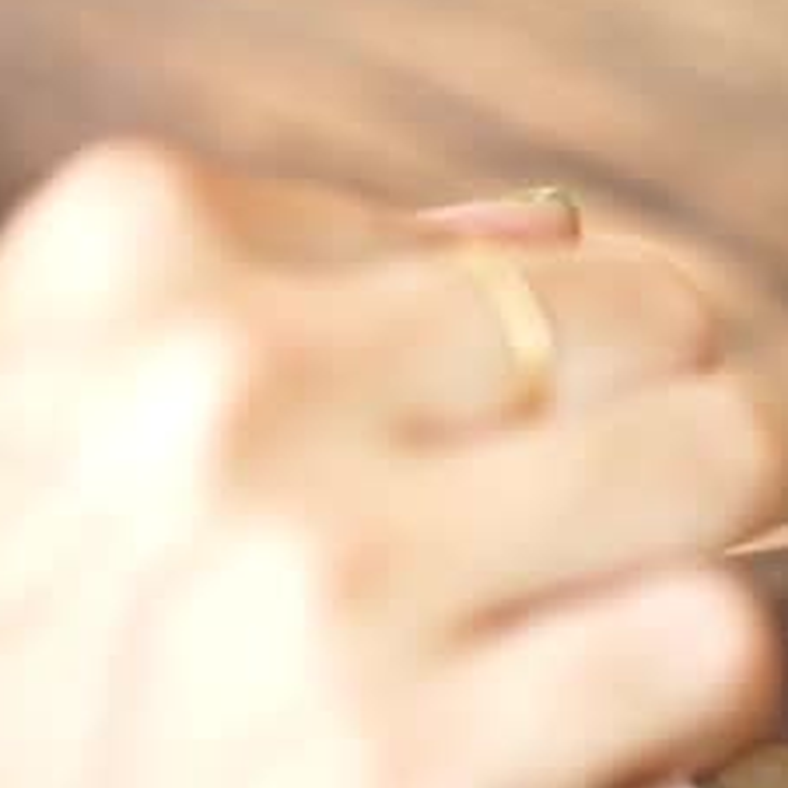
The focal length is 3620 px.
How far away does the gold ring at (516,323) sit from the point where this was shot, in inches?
14.1 in

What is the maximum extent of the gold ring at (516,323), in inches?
0.6 in

